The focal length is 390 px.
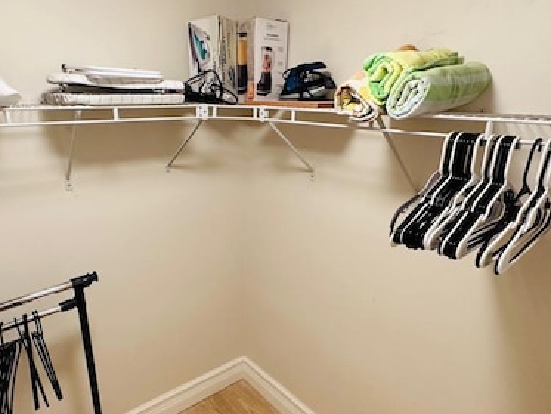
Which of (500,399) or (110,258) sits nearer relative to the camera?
(500,399)

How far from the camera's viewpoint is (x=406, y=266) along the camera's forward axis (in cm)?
147

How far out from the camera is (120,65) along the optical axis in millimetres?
1533

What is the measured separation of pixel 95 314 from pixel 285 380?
3.54ft

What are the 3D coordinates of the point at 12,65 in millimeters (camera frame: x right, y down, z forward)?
(-890, -471, 1276)

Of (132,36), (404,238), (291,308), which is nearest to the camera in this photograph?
(404,238)

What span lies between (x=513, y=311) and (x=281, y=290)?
1.06 meters

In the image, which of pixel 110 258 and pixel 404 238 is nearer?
pixel 404 238

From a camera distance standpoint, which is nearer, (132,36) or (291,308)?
(132,36)

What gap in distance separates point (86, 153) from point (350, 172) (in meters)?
1.05

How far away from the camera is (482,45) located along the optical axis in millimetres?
1222

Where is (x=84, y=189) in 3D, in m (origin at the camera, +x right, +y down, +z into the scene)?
(-0.77, -0.06, 1.51)

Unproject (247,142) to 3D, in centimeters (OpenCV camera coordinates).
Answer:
(-15, -32, 199)

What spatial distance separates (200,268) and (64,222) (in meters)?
0.72

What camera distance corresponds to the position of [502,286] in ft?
4.08

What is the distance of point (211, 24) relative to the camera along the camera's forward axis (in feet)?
5.32

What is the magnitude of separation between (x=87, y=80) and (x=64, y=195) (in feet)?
1.62

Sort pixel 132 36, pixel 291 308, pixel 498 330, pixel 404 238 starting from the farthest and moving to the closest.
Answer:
1. pixel 291 308
2. pixel 132 36
3. pixel 498 330
4. pixel 404 238

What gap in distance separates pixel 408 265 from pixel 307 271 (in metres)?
0.52

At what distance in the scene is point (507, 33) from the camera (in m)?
1.17

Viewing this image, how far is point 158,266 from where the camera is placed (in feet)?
5.94

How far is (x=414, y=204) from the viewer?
1113mm

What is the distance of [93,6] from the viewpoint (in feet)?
4.72
